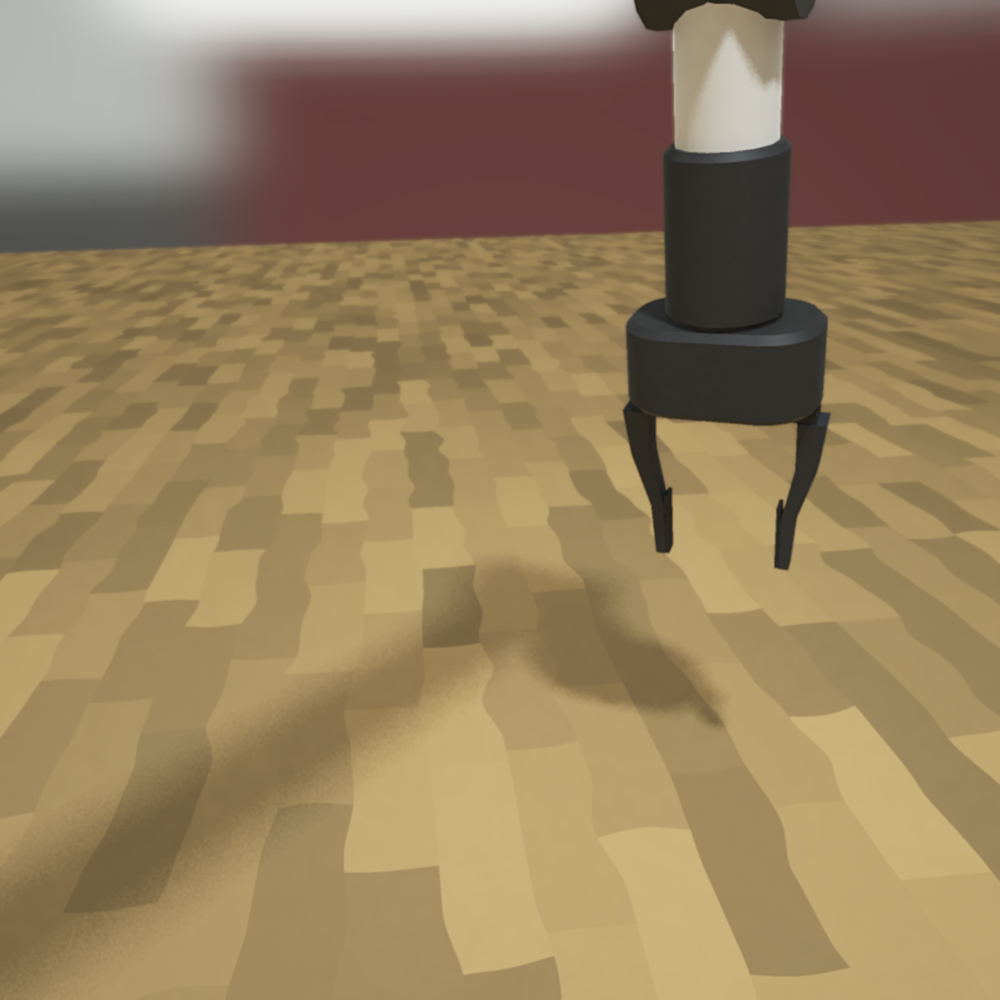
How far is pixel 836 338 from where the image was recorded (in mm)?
1820

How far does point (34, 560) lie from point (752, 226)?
742mm

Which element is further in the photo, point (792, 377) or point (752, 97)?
point (792, 377)

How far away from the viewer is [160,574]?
0.844 metres

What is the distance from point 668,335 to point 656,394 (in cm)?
2.8

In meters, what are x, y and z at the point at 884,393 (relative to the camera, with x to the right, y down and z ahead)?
(0.561, -0.156, 1.405)

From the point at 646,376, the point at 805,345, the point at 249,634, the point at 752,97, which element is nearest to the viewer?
the point at 752,97

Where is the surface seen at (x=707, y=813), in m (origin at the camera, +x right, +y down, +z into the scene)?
(0.113, 0.170, 0.523)

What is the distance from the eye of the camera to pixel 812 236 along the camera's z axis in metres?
3.952

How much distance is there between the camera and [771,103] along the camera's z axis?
0.371m

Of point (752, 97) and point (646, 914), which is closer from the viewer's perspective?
point (752, 97)

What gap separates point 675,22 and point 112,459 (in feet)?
3.227

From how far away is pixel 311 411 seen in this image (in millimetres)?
1381

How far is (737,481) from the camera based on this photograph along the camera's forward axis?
1046mm

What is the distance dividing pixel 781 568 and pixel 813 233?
3981mm

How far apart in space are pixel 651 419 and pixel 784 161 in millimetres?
134

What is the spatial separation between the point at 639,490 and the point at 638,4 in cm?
69.3

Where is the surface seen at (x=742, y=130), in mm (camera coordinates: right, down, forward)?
(94, -142, 371)

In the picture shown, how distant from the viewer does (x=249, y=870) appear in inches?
19.24

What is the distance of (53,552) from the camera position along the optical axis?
2.946ft

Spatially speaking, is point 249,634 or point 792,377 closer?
point 792,377

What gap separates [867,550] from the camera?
2.818 ft

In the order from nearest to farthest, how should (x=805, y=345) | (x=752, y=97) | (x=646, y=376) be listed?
(x=752, y=97)
(x=805, y=345)
(x=646, y=376)
